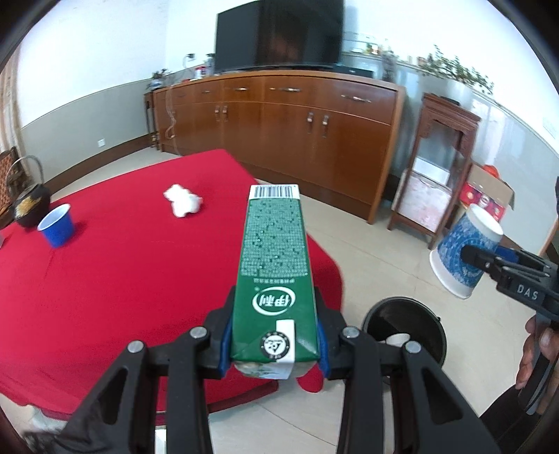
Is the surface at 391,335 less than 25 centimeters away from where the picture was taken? No.
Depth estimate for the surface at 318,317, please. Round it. Roughly 9 centimeters from the viewpoint.
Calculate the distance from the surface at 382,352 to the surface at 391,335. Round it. About 59 centimeters, straight-line.
